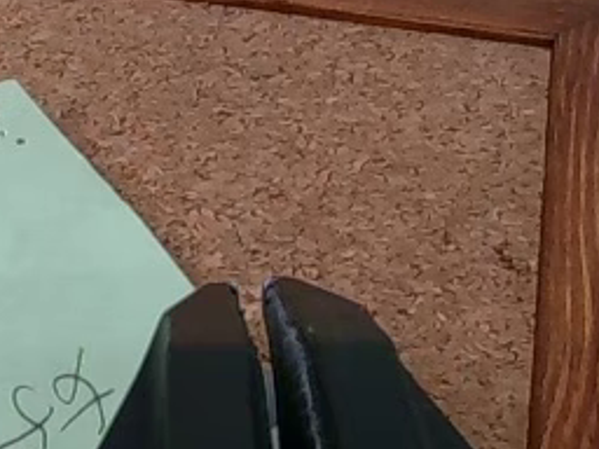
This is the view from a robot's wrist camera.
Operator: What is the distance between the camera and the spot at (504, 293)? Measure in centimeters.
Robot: Close to 12.4 centimeters.
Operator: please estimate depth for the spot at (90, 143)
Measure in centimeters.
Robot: It's roughly 13.8 centimeters from the lens.
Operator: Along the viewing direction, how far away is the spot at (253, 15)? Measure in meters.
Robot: The spot at (253, 15) sits about 0.159 meters away.
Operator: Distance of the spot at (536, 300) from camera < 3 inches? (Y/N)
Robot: N
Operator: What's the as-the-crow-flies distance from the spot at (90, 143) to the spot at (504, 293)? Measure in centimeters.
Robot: Estimated: 6.3 centimeters.
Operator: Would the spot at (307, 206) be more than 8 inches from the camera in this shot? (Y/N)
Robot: N
